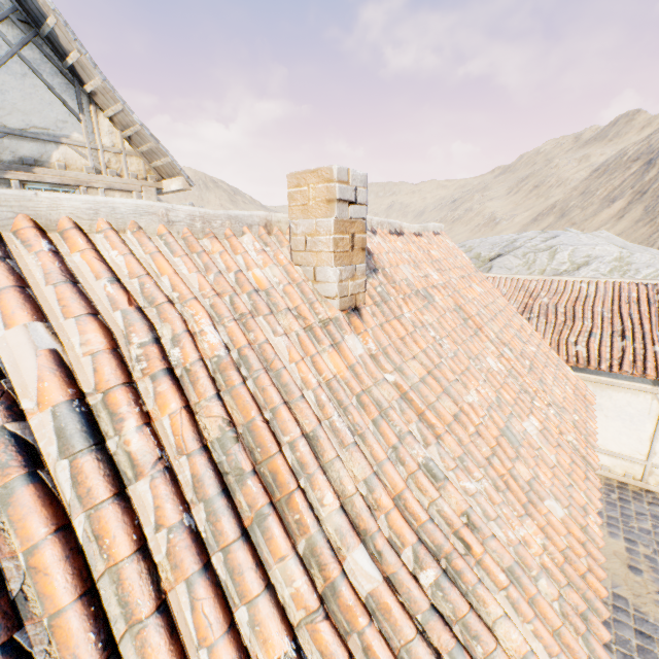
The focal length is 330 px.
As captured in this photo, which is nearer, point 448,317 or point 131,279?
point 131,279

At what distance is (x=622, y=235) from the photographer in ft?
127

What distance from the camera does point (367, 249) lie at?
410cm

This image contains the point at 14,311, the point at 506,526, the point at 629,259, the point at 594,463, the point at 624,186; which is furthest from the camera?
the point at 624,186

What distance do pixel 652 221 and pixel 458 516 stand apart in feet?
167

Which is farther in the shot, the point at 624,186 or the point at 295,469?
the point at 624,186

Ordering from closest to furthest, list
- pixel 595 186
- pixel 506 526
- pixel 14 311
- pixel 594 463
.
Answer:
pixel 14 311
pixel 506 526
pixel 594 463
pixel 595 186

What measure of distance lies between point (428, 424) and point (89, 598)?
2.32 m

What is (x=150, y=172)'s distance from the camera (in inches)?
295

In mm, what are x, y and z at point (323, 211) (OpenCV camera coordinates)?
(-48, -992, 2773)

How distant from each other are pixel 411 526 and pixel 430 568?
0.75ft

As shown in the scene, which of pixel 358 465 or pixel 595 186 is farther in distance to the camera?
pixel 595 186

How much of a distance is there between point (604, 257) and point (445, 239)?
17604 mm

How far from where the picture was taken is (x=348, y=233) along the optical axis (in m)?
2.92

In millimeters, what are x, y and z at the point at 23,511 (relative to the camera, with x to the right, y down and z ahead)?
(-1052, 624, 1132)

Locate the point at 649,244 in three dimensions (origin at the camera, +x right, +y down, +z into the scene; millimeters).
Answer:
(32869, -8733, 33875)

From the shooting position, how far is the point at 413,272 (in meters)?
4.57

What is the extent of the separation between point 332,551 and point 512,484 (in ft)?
6.61

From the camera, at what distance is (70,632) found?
1035 mm

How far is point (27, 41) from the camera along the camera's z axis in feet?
18.4

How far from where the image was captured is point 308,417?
6.79ft

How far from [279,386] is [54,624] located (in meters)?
1.34

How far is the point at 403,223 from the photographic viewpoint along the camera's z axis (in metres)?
5.45
